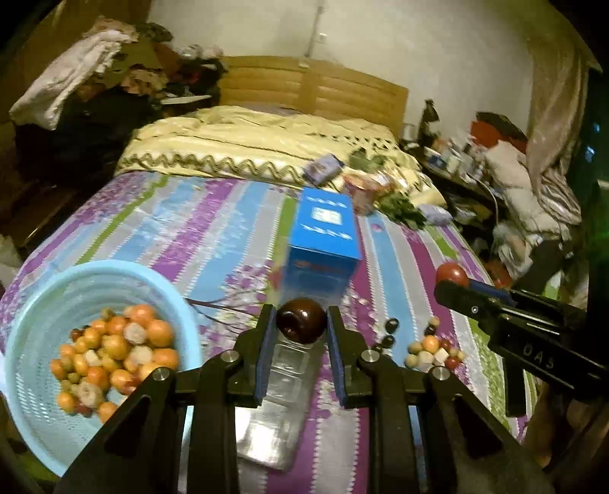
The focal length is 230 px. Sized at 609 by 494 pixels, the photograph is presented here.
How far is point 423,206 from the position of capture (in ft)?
2.62

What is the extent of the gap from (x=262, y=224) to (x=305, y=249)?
0.37m

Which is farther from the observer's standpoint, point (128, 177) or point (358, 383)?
point (128, 177)

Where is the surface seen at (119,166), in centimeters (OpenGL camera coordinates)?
(-81.4, 38.3, -73.9)

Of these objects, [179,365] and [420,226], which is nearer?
[179,365]

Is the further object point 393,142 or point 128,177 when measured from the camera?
point 393,142

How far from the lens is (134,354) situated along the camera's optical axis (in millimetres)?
241

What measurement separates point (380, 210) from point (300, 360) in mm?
666

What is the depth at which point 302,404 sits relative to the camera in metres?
0.20

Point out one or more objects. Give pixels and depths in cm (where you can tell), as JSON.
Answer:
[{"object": "light blue basket", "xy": [46, 289]}, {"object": "blue box", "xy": [325, 246], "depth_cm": 26.2}, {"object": "dark maroon fruit", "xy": [300, 325], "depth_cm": 10.7}, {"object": "clear plastic tray", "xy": [282, 399]}]

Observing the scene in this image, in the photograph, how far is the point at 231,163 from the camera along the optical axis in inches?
29.59

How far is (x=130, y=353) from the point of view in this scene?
242 millimetres

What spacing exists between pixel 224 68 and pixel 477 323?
80.43 inches

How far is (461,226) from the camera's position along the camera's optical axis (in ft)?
4.15

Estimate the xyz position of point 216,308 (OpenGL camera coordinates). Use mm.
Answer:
(-154, -97, -383)

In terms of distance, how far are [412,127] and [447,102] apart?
432mm

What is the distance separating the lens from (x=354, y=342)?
9.1 cm

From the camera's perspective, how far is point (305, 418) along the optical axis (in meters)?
0.19
